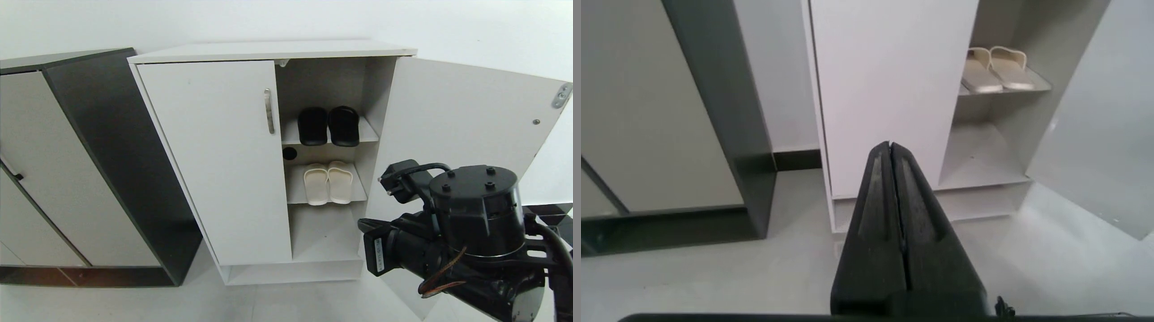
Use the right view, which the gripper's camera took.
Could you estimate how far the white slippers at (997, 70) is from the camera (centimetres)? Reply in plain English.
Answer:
63.3 centimeters, roughly.
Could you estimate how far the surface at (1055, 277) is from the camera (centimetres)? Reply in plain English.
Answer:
68.5 centimeters, roughly.
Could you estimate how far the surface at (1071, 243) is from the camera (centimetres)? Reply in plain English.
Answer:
74.4 centimeters, roughly.
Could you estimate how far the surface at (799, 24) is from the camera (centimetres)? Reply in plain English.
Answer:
67.1 centimeters, roughly.
